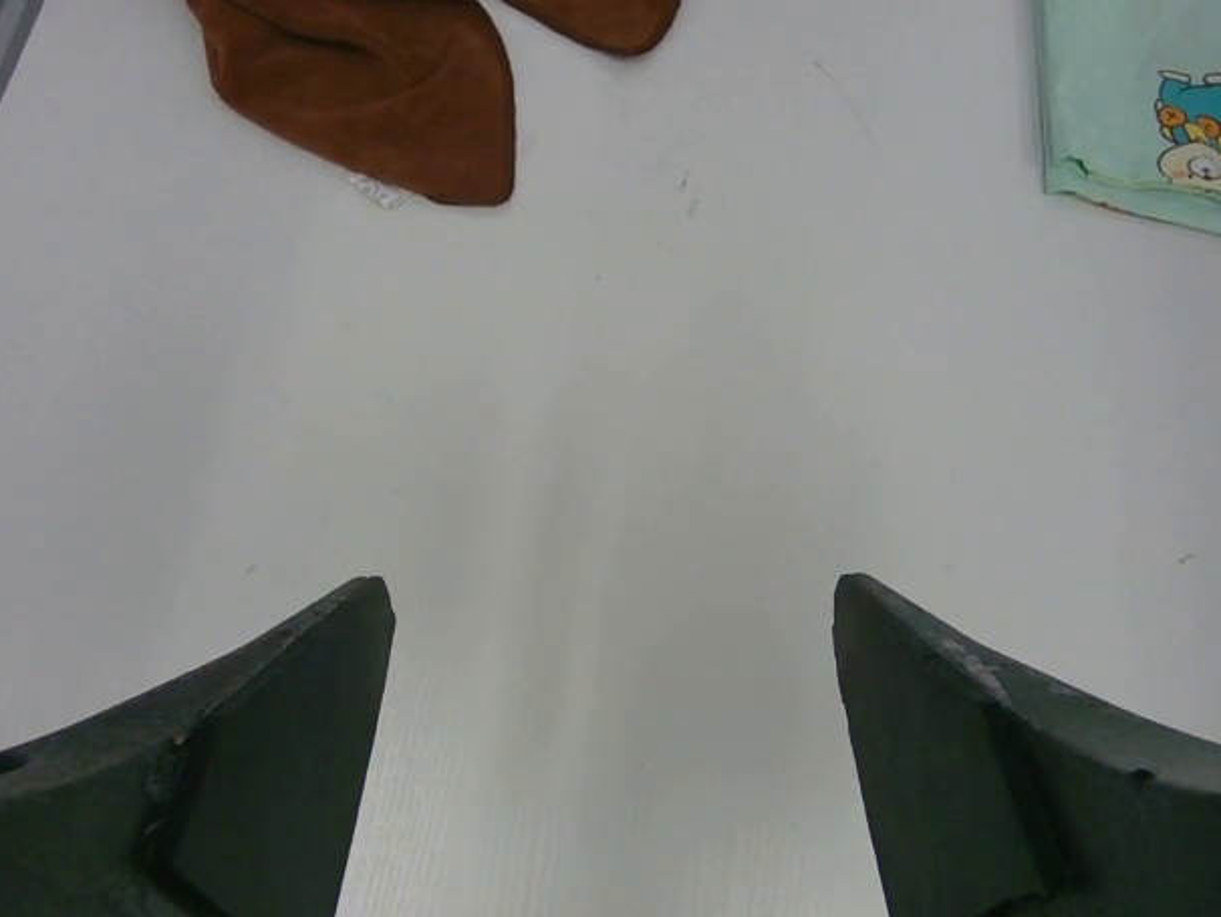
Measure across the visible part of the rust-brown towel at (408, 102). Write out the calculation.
Real span ≈ 13.8 cm
Opposite edges: (226, 102), (512, 102)
Apparent span = 512 - 226 = 286 px
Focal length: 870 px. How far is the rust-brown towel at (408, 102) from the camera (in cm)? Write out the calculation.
Distance = focal length * real span / apparent span = 870 * 13.8 / 286 = 42.0 cm
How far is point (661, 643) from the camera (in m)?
0.375
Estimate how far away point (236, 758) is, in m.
0.088
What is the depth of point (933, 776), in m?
0.101
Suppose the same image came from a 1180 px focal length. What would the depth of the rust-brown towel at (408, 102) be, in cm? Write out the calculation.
Distance = focal length * real span / apparent span = 1180 * 13.8 / 286 = 56.9 cm
